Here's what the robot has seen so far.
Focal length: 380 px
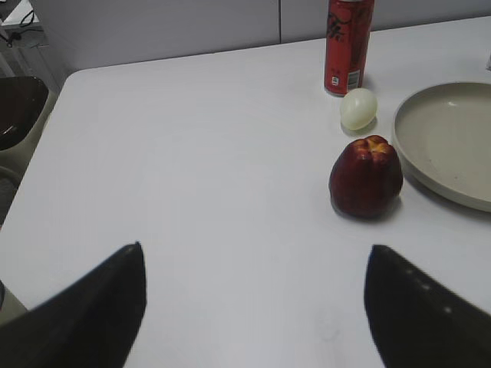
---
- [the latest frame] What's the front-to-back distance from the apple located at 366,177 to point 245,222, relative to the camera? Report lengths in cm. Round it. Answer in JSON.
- {"estimate_cm": 6}
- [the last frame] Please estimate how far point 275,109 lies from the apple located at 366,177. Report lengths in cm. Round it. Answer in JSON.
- {"estimate_cm": 23}
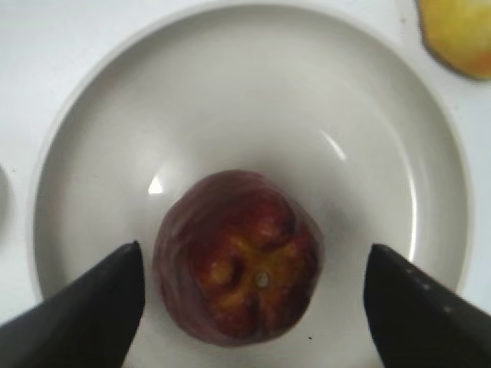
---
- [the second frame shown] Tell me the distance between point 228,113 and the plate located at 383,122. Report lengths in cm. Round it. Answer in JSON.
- {"estimate_cm": 9}
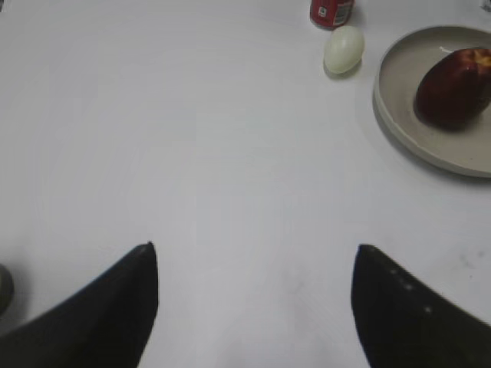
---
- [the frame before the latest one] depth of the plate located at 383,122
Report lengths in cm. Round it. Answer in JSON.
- {"estimate_cm": 22}
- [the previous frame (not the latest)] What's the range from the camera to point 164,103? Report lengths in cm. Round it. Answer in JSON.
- {"estimate_cm": 20}
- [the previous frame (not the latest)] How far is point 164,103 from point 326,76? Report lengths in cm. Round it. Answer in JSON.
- {"estimate_cm": 9}
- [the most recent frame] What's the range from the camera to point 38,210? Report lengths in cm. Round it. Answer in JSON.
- {"estimate_cm": 40}
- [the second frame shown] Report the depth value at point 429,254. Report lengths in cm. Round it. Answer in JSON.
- {"estimate_cm": 22}
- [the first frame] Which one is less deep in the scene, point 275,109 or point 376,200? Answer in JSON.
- {"estimate": "point 376,200"}
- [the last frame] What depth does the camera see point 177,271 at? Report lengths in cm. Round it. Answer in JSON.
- {"estimate_cm": 36}
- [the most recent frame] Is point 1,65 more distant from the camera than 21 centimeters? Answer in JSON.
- {"estimate": true}
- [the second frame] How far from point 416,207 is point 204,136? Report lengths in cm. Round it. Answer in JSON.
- {"estimate_cm": 13}
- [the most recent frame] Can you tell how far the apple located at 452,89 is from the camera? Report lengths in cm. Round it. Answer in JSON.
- {"estimate_cm": 38}
